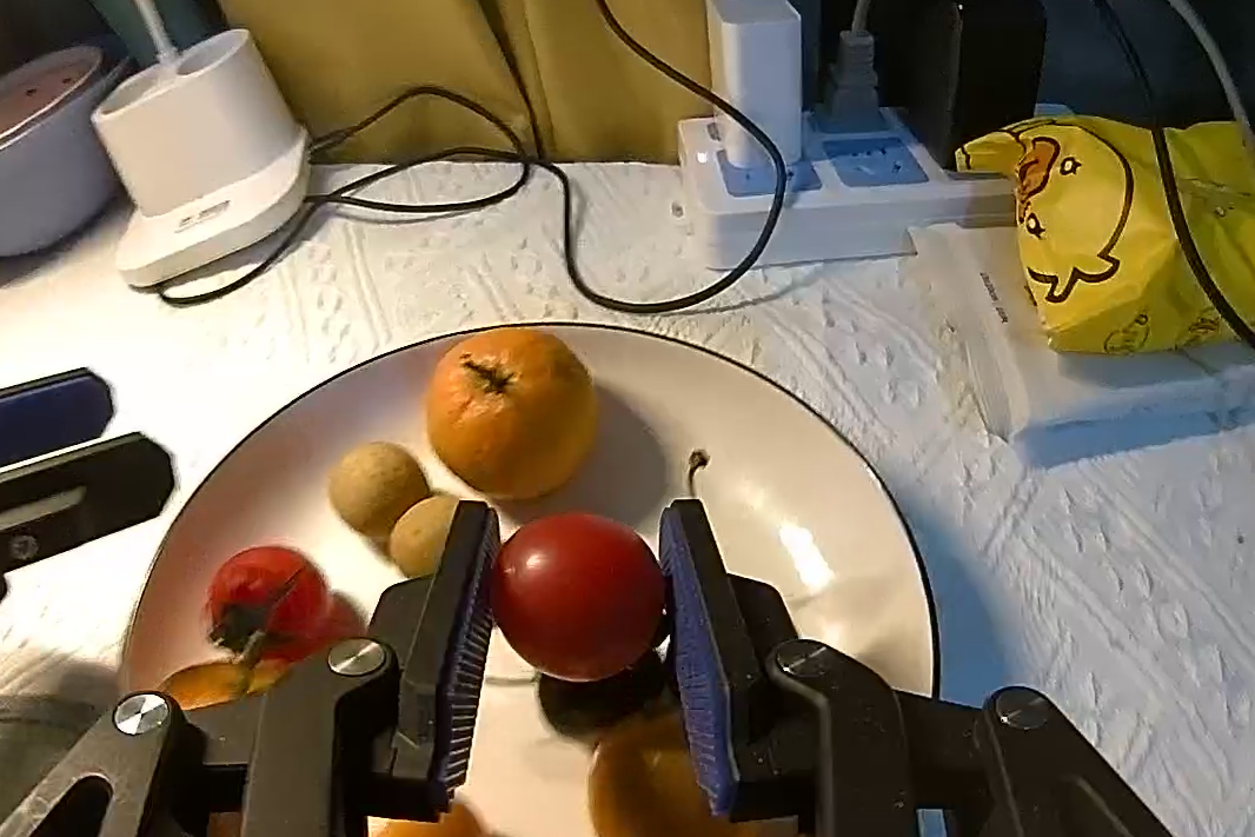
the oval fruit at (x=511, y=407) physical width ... 1.6 inches.
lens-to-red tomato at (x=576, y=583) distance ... 4.0 inches.
